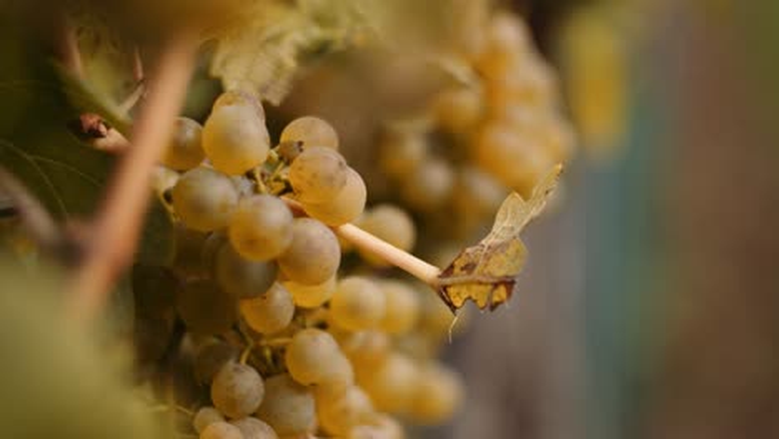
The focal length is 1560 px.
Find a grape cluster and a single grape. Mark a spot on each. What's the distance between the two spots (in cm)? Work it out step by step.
Grape cluster: pixel (481, 132), depth: about 53.4 cm
Single grape: pixel (235, 138), depth: about 31.1 cm
Offset across the image: about 6.4 cm
Depth offset = 53.4 - 31.1 = 22.3 cm
Distance = sqrt(offset across the image^2 + depth offset^2) = sqrt(6.4^2 + 22.3^2) = 23.2 cm
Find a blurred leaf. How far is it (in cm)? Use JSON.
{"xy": [495, 253], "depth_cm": 31.8}
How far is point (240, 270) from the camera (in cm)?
31.5
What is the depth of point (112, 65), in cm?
35.8
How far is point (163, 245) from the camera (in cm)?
32.8
